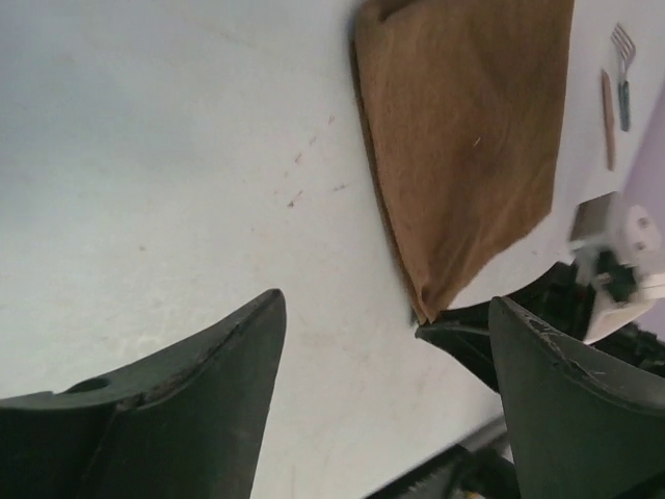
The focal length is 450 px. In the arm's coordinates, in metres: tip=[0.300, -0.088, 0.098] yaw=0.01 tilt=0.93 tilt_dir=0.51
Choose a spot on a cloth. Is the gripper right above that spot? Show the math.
Cloth: pixel (460, 61)
Where the gripper would land: (235, 232)
Offset right in the picture ≈ 0.163 m
Offset up in the picture ≈ 0.060 m
Picture right, in the arm's axes = (cos(yaw), sin(yaw)) = (cos(0.01), sin(0.01)) = (1.000, 0.010)
Picture up, in the arm's axes = (-sin(yaw), cos(yaw)) = (-0.010, 1.000)
Move = offset right × picture right + offset up × picture up = 0.163 × (1.000, 0.010) + 0.060 × (-0.010, 1.000) = (0.162, 0.062) m
New position = tip + move = (0.300, -0.088) + (0.162, 0.062) = (0.462, -0.026) m
Length of the move = √(0.162² + 0.062²) = 0.173 m
Lined up (within 0.02 m)? 0.173 ≥ 0.02, so no
